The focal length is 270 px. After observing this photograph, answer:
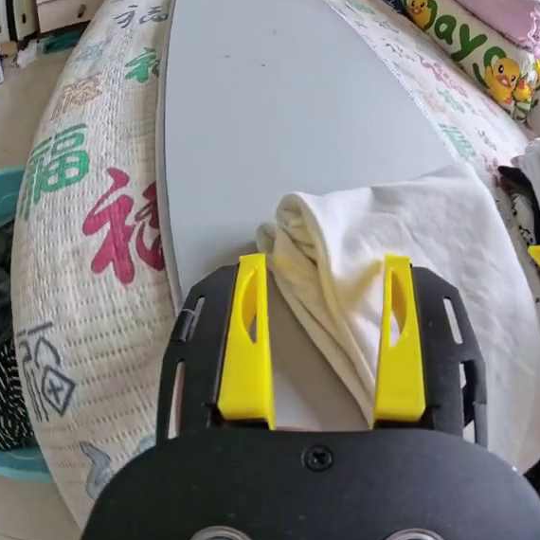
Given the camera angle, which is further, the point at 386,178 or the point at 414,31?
the point at 414,31

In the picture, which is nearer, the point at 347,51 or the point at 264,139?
the point at 264,139

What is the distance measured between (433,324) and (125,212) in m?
0.253

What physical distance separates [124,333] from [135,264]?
5.8cm

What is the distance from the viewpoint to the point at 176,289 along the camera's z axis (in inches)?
8.21

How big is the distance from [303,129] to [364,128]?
0.104 metres

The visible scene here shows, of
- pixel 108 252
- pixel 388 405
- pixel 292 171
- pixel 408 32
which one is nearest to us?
pixel 388 405

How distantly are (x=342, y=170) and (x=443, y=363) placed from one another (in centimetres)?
26.5

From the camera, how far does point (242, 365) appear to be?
0.077 m

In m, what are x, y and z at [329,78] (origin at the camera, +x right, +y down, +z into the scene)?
(0.087, -0.322, 0.365)

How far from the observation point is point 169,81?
27.5cm

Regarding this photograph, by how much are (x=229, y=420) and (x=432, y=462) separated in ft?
0.168

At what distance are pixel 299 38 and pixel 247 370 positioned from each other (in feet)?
1.948

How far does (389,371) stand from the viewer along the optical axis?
0.219 feet

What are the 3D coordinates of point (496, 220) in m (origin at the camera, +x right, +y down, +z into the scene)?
(0.240, -0.051, 0.211)

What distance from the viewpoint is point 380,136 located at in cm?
33.3

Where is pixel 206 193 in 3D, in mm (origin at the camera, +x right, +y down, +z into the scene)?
(-60, -68, 235)

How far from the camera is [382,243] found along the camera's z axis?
19.7 centimetres

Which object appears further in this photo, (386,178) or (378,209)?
(386,178)

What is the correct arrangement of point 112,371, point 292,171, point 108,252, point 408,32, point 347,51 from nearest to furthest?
1. point 112,371
2. point 108,252
3. point 292,171
4. point 347,51
5. point 408,32

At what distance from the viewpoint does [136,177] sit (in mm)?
242

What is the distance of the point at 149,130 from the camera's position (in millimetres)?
267

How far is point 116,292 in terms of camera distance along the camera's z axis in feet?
0.665
